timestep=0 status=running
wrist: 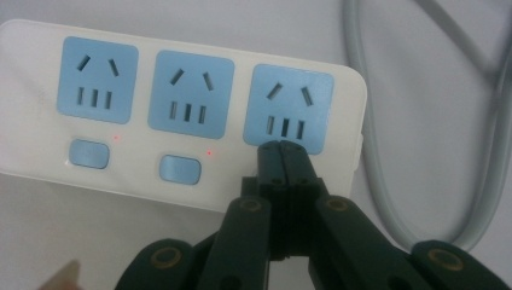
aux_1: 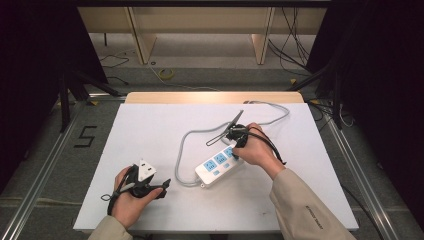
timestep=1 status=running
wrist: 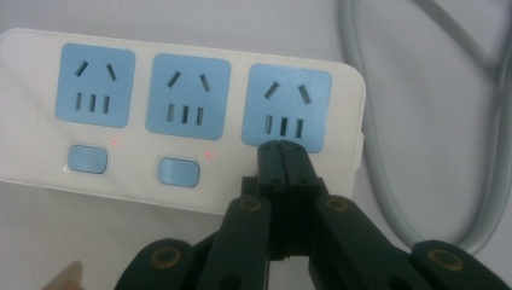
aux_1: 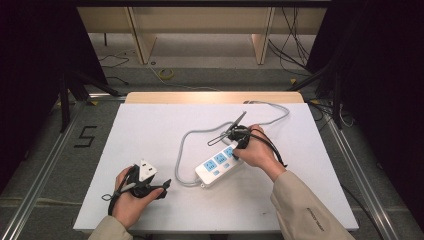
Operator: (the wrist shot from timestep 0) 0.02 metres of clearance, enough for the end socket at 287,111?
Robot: No.
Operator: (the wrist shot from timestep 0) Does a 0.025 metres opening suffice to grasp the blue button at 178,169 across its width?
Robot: Yes.
